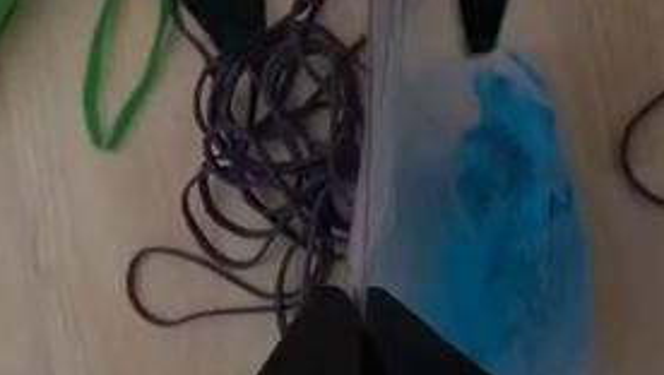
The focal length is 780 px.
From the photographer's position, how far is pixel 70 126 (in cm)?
30.7

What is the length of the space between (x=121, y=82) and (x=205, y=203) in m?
0.063

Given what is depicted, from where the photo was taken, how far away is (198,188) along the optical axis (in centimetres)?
28.4

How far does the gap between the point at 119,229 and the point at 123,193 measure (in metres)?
0.014

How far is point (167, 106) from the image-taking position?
29.0 centimetres

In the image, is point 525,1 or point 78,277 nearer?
point 525,1

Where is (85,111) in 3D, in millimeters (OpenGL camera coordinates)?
(-97, 30, -302)

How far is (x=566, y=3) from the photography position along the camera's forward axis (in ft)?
0.779

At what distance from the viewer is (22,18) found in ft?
1.048

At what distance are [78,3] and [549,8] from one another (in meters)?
0.183

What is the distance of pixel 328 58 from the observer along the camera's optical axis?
0.260m

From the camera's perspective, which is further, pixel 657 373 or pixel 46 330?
pixel 46 330

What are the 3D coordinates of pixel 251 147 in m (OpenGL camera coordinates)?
(-0.029, 0.014, -0.271)

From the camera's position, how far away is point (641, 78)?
9.00 inches

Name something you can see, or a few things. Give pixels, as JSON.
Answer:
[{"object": "single green band", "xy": [121, 44]}]

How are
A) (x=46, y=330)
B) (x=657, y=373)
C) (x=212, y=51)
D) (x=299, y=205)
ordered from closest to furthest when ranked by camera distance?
(x=657, y=373) < (x=299, y=205) < (x=212, y=51) < (x=46, y=330)

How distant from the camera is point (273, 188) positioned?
0.876 feet

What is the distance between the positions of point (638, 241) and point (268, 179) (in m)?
0.116
